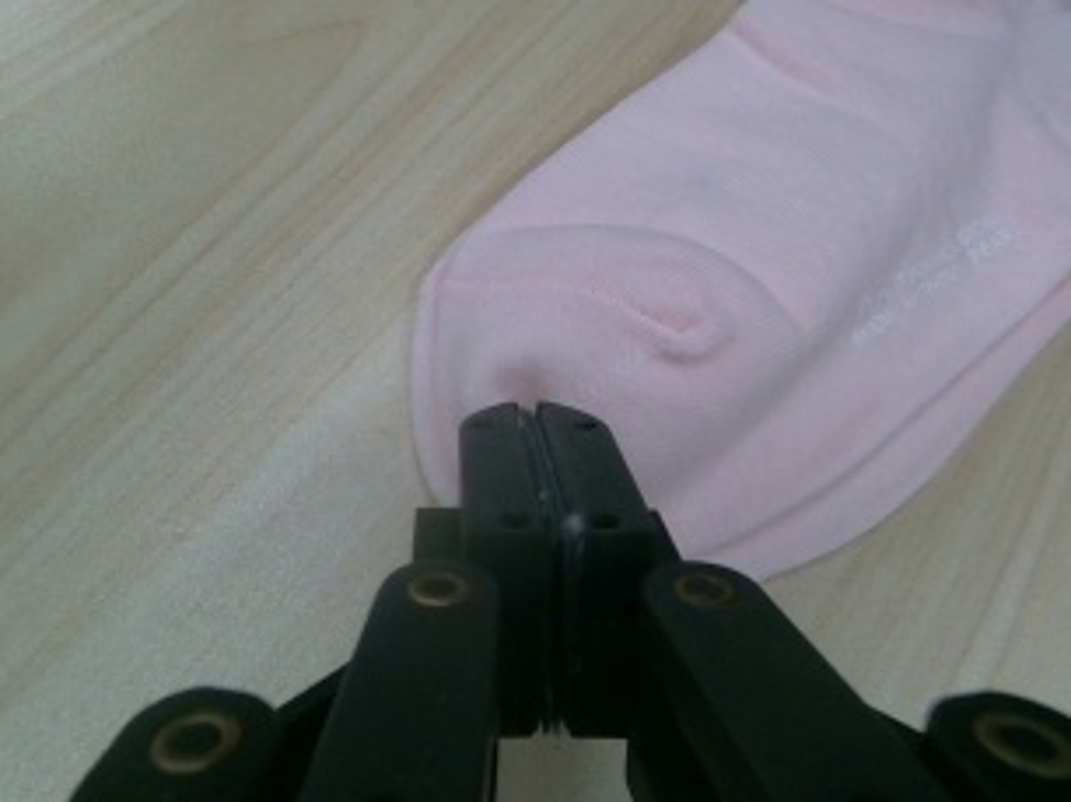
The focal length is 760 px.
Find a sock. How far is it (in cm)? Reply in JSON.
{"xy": [778, 274], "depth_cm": 12.1}
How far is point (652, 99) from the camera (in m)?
0.149
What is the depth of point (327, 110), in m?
0.141
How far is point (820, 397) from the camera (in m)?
0.117
